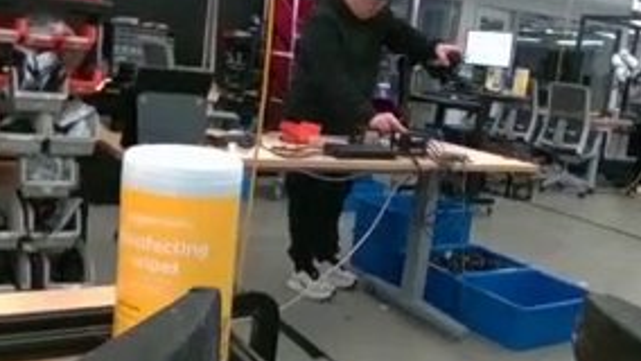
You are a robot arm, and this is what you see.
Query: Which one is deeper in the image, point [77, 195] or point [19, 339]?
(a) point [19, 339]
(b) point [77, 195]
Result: (b)
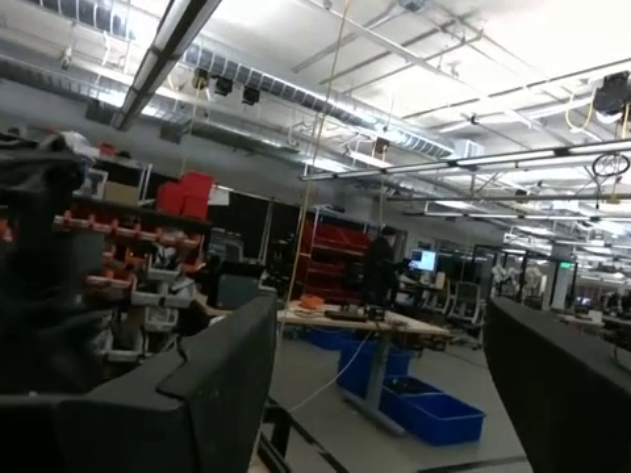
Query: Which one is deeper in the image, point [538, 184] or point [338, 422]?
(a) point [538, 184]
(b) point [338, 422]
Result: (a)
